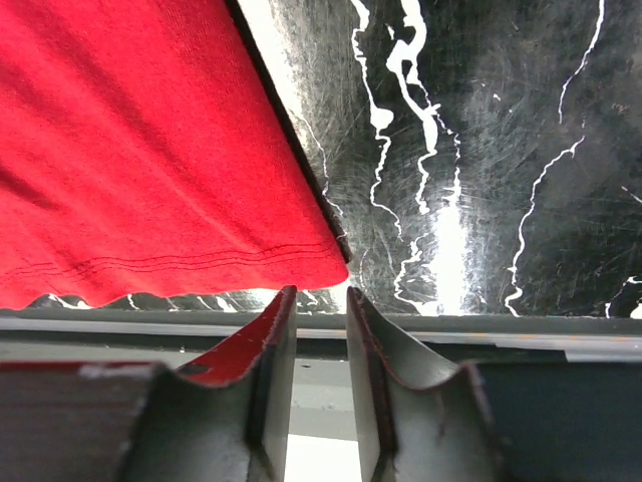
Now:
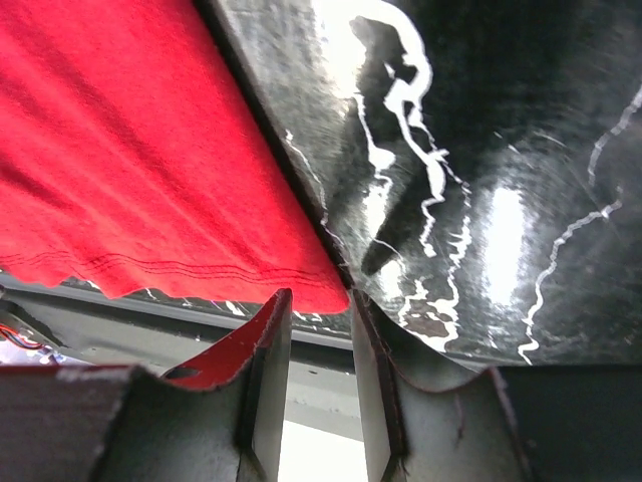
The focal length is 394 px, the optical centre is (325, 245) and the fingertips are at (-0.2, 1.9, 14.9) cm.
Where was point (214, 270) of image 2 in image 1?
[211, 258]
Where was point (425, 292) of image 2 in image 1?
[420, 253]
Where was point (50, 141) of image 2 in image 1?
[45, 131]
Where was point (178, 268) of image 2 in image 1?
[172, 262]
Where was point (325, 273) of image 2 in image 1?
[327, 243]
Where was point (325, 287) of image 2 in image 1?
[327, 257]
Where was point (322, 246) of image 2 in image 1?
[323, 216]
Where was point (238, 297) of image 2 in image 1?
[235, 286]
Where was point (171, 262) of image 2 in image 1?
[164, 257]
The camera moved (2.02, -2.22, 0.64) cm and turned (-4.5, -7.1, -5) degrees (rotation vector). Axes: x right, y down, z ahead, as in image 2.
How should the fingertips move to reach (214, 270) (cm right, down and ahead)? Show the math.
Match in image 1: (211, 258)
Lens distortion: small
With the camera's turn undone = (211, 258) rotated by (4.5, 7.1, 5) degrees = (263, 219)
Disparity in y = 219 − 270 = -51 px
Pixels from centre = 219 − 245 = -26 px
Depth = (focal length × move down − pixels from centre × move ahead) ÷ disparity = (394 × (-2.22) − (-26) × 0.64) ÷ (-51) = (-874.68 − (-16.64)) ÷ (-51) = -858.04 ÷ (-51) = 16.8 cm
Right of the camera = (x − centre x) × depth ÷ focal length = (214 − 325) × 16.8 ÷ 394 = -4.7 cm
Down from the camera = (y − centre y) × depth ÷ focal length = (270 − 245) × 16.8 ÷ 394 = 1.1 cm
From the fingertips = (right, down, depth) − fingertips = (-4.7, 1.1, 16.8) − (-0.2, 1.9, 14.9) = (-4.5, -0.8, 1.9) cm
Is that point where the fingertips would close? no
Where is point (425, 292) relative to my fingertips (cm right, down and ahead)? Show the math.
Match in image 1: (420, 253)
Lens distortion: small
With the camera's turn undone = (420, 253) rotated by (4.5, 7.1, 5) degrees = (474, 233)
Disparity in y = 233 − 292 = -59 px
Pixels from centre = 233 − 245 = -12 px
Depth = (focal length × move down − pixels from centre × move ahead) ÷ disparity = (394 × (-2.22) − (-12) × 0.64) ÷ (-59) = (-874.68 − (-7.68)) ÷ (-59) = -867 ÷ (-59) = 14.7 cm
Right of the camera = (x − centre x) × depth ÷ focal length = (425 − 325) × 14.7 ÷ 394 = 3.7 cm
Down from the camera = (y − centre y) × depth ÷ focal length = (292 − 245) × 14.7 ÷ 394 = 1.8 cm
From the fingertips = (right, down, depth) − fingertips = (3.7, 1.8, 14.7) − (-0.2, 1.9, 14.9) = (3.9, -0.1, -0.2) cm
Is that point where the fingertips would close? maybe
